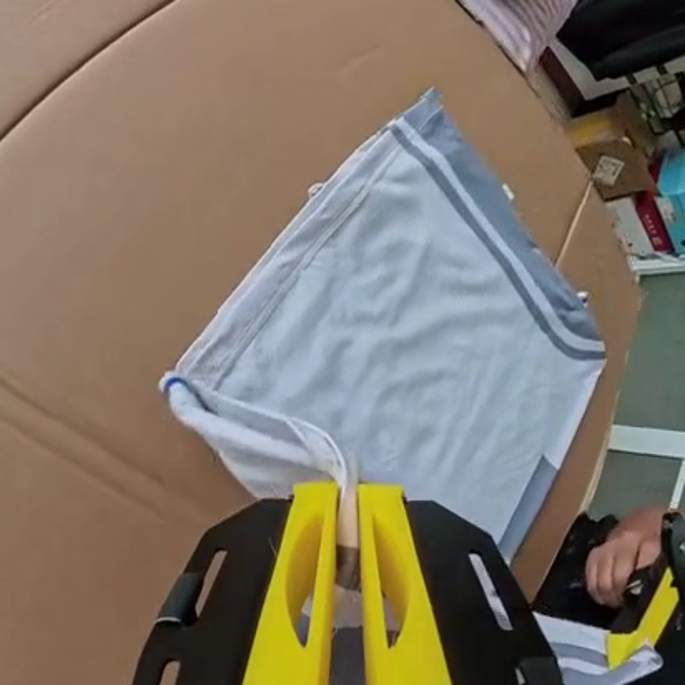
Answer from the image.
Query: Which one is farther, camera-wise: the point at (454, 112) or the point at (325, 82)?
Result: point at (454, 112)
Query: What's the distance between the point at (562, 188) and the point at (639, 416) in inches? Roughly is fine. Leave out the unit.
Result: 59
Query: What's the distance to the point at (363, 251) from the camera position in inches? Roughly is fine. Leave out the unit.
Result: 19
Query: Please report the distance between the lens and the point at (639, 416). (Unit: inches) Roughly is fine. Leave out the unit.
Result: 71
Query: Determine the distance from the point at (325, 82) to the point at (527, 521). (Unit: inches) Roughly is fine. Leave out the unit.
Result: 25
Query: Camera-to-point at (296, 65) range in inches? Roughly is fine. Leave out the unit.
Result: 19
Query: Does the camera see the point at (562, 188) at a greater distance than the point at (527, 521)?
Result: yes
